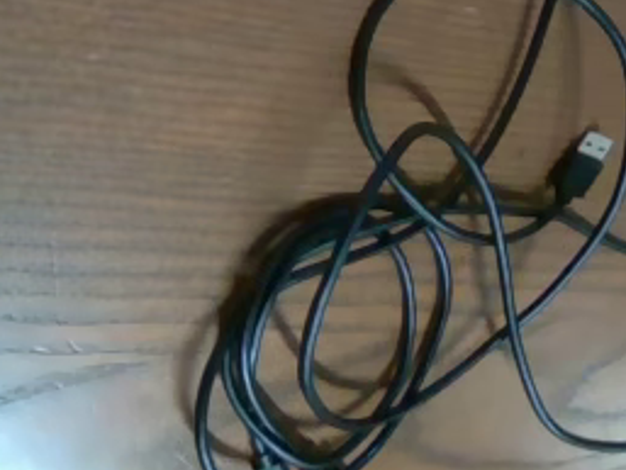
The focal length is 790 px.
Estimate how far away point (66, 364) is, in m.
0.255
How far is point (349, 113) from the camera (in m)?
0.283
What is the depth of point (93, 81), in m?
0.236
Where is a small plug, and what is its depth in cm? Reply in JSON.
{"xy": [578, 164], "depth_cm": 33.6}
